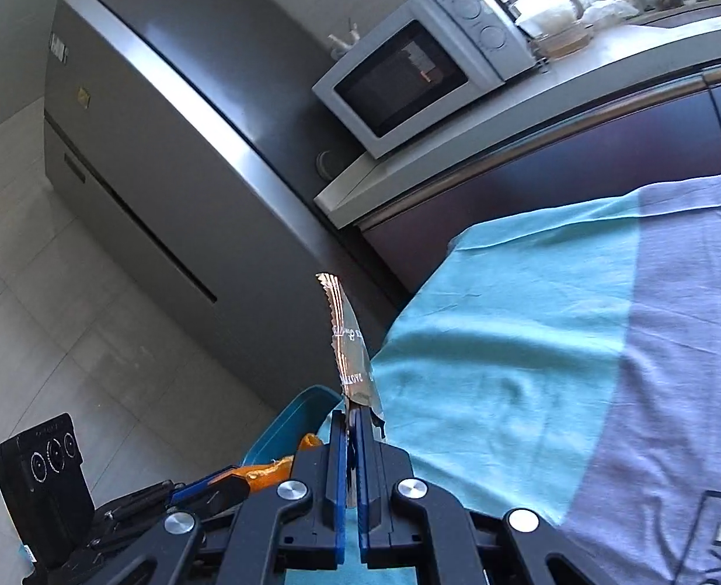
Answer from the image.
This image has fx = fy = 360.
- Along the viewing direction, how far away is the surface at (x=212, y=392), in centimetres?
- About 137.7 cm.
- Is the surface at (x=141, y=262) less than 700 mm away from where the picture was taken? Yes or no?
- No.
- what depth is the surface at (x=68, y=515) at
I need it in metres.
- About 0.132 m.
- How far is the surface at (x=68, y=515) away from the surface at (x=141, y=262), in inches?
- About 46.1 in.
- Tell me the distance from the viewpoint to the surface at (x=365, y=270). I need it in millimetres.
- About 790 mm.
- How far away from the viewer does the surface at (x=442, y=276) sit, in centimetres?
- About 37.8 cm.
